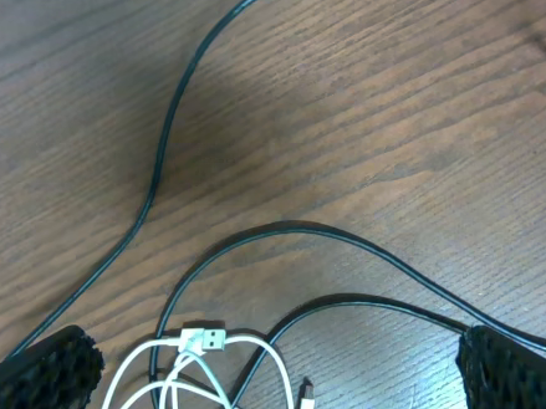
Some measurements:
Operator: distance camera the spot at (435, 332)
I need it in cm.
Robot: Roughly 22.8 cm.
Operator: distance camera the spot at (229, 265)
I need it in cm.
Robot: Roughly 24.2 cm.
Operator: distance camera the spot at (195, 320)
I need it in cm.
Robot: Roughly 24.0 cm.
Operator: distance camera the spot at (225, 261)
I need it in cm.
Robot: Roughly 24.2 cm.
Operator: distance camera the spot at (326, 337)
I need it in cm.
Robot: Roughly 23.3 cm.
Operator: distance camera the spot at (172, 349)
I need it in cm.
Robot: Roughly 23.9 cm.
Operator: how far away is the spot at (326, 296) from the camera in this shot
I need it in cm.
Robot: Roughly 23.5 cm.
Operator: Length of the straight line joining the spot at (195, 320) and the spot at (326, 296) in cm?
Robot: Roughly 7.9 cm.
